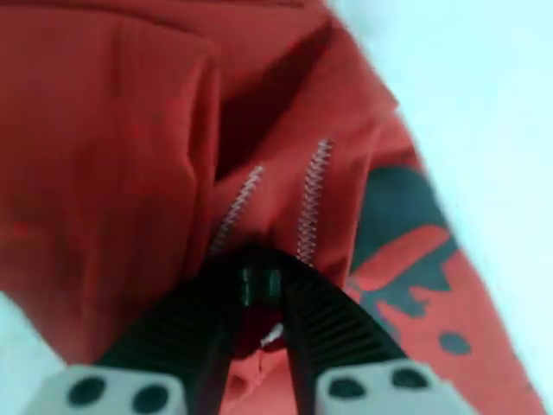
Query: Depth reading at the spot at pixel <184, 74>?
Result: 0.107 meters
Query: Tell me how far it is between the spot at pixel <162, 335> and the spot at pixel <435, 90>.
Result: 0.099 meters
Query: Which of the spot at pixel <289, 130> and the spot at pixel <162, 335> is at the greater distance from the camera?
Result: the spot at pixel <289, 130>
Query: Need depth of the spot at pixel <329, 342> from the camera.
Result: 0.089 meters
